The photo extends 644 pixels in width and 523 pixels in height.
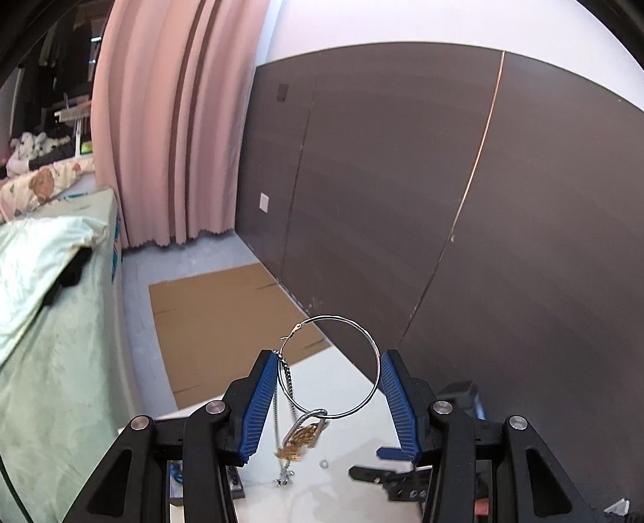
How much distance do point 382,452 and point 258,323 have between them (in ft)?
3.075

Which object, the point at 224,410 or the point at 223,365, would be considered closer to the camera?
the point at 224,410

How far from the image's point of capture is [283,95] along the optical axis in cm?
114.4

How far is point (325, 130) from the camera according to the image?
95.7 cm

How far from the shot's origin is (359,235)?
2.959ft

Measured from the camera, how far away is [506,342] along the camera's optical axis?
20.85 inches

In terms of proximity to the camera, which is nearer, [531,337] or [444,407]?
[444,407]

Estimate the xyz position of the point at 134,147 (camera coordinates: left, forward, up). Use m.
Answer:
(1.022, 1.096, 0.653)

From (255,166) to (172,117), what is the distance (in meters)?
0.586

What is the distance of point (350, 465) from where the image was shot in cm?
30.4

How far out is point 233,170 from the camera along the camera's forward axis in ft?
5.069

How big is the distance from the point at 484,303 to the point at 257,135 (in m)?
1.396

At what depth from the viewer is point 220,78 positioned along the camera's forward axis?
3.841 ft

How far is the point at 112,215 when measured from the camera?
95.1cm

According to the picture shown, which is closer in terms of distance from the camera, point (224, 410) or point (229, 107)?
point (224, 410)

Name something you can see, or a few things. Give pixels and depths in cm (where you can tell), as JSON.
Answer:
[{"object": "white table", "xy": [351, 505], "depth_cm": 24.5}, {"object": "twisted silver chain", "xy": [289, 389]}, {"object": "thin silver wire hoop", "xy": [332, 367]}, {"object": "gold leaf-shaped pendant", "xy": [302, 441]}]

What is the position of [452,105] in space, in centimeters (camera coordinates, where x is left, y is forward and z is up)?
(-33.5, 55.3, 42.1)

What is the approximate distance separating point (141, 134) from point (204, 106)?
14.96 inches
